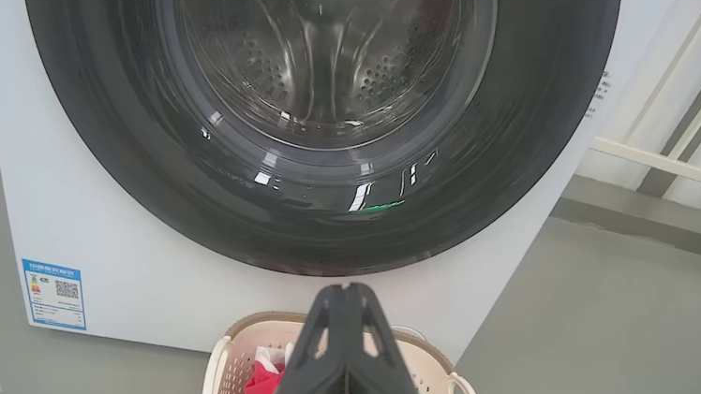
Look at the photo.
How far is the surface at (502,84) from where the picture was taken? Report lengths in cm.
Depth: 41.6 cm.

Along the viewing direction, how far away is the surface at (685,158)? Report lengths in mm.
It's 1542 mm away.

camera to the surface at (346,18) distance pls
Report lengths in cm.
The depth is 43.7 cm.

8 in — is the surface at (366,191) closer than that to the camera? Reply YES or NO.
NO.

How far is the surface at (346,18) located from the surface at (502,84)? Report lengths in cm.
About 15.7 cm apart.

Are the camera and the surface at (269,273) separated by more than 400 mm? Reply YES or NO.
YES.

